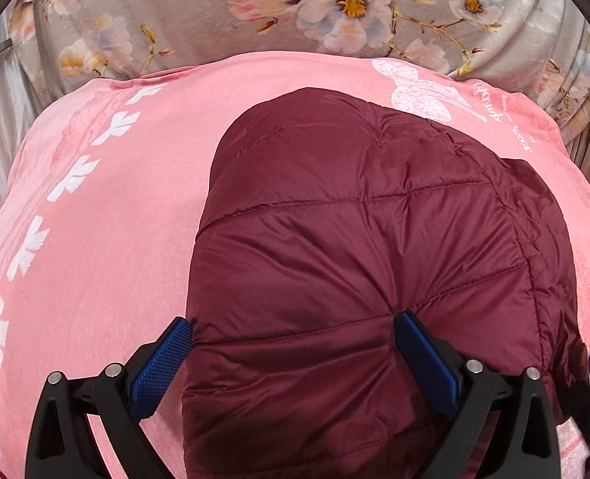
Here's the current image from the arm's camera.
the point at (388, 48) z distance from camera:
43.3 centimetres
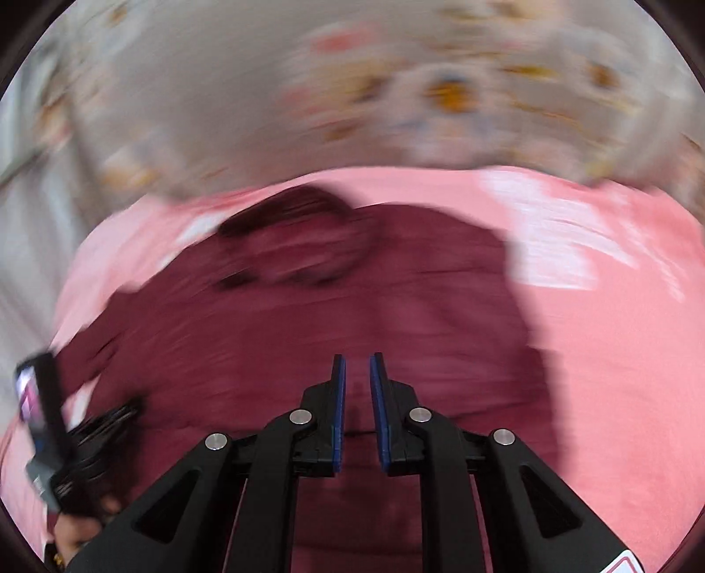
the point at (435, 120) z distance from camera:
35.8 centimetres
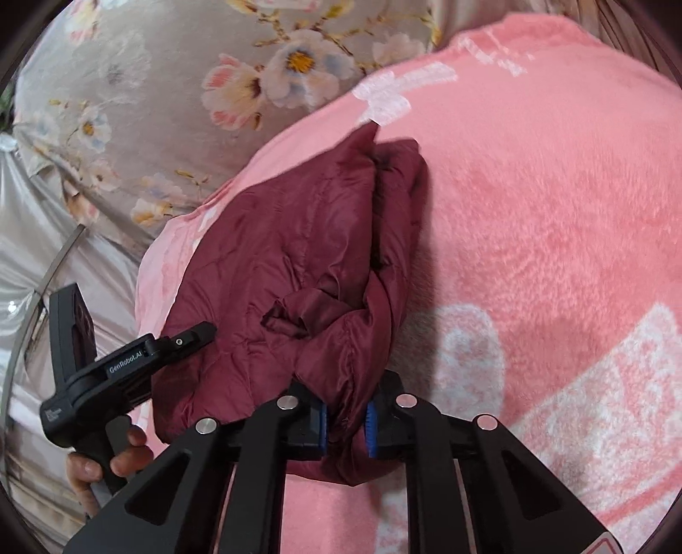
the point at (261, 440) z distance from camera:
6.1 centimetres
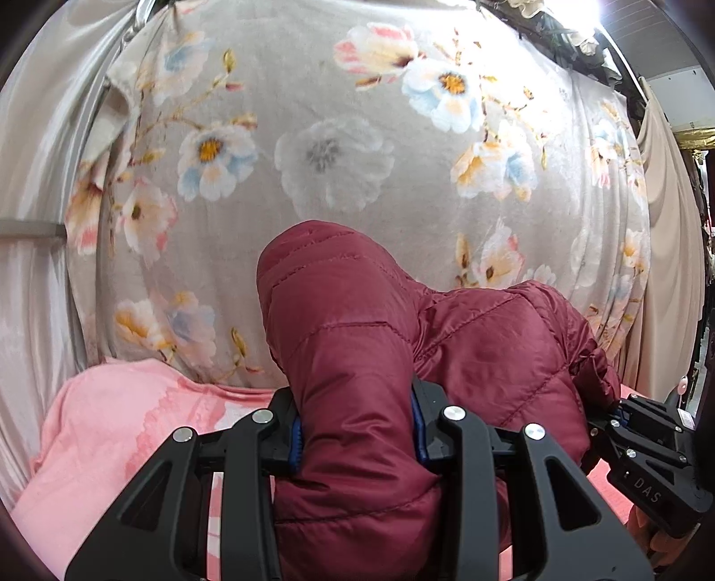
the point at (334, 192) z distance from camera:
47.0 centimetres
